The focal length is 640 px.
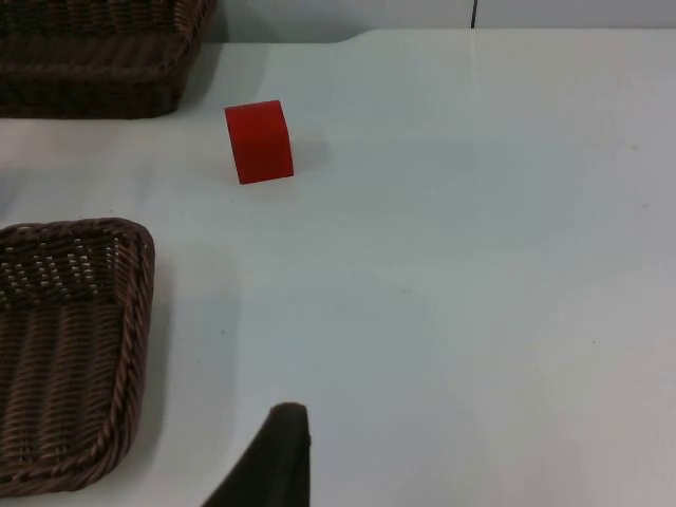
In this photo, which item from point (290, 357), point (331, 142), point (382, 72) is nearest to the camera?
point (290, 357)

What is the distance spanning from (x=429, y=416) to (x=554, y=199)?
0.23 metres

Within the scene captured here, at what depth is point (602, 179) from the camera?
55.1 centimetres

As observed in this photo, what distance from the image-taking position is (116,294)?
1.533 feet

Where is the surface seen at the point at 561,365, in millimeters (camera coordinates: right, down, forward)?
(151, 64, 435)

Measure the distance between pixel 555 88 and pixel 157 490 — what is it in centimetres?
51.2

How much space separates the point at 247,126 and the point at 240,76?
0.16 m

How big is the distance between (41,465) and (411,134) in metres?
0.41

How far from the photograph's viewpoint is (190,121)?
0.63 meters

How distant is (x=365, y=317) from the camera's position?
0.47 m

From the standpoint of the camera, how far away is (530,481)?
386mm

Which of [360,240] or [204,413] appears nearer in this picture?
[204,413]

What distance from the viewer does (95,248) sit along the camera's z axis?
1.503ft

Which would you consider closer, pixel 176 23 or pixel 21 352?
pixel 21 352

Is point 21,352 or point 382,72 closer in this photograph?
point 21,352

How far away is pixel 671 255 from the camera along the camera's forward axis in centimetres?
49.4

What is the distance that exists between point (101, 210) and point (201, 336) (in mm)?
168

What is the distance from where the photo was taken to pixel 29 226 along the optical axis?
1.511 feet

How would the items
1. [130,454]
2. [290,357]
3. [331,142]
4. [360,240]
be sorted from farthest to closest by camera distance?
[331,142] > [360,240] > [290,357] > [130,454]

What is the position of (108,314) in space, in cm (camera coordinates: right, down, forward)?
(-16.5, 3.1, 46.7)

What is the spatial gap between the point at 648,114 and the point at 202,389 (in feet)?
1.55

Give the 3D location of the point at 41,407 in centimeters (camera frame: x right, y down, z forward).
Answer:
(-19.1, 8.8, 42.2)

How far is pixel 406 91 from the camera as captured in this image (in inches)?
25.43
